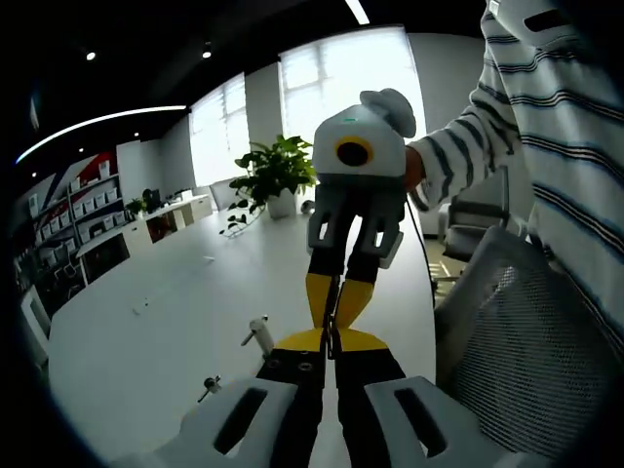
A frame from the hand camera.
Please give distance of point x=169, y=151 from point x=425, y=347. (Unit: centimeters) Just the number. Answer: 570.7
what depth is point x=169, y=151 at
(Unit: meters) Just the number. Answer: 3.622
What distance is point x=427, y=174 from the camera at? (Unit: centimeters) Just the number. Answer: 21.6
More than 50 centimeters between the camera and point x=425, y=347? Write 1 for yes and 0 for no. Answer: 0
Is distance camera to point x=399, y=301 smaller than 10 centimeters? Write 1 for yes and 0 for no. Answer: 0
